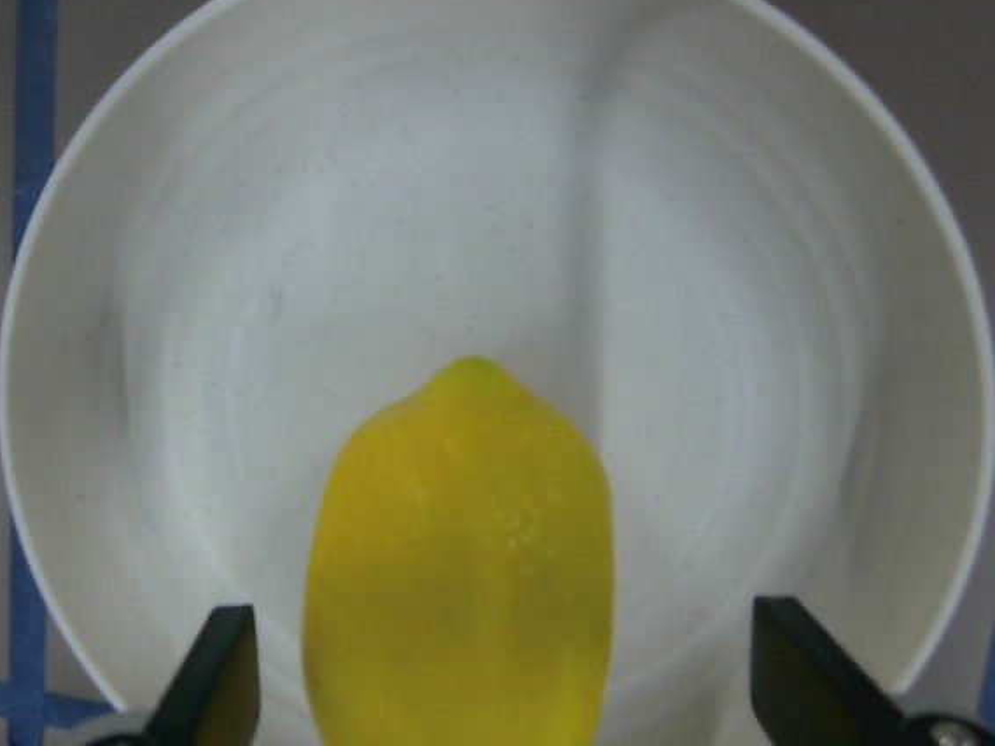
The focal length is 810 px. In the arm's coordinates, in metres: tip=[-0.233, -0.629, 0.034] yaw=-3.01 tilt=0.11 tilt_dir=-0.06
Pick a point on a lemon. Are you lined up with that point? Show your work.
Lemon: at (464, 552)
Spot straight below the gripper: (498, 619)
Error right in the picture: about -0.004 m
Error up in the picture: about 0.023 m
Picture right, in the arm's axes = (cos(yaw), sin(yaw)) = (cos(-3.01), sin(-3.01)) = (-0.991, -0.131)
Picture up, in the arm's axes = (-sin(yaw), cos(yaw)) = (0.131, -0.991)
Move = error right * picture right + error up * picture up = -0.004 * (-0.991, -0.131) + 0.023 * (0.131, -0.991) = (0.007, -0.022) m
New position = tip + move = (-0.233, -0.629) + (0.007, -0.022) = (-0.226, -0.651) m
Distance to move = sqrt(0.007^2 + (-0.022)^2) = 0.023 m
Lined up (within 0.02 m)? 0.023 >= 0.02, so no
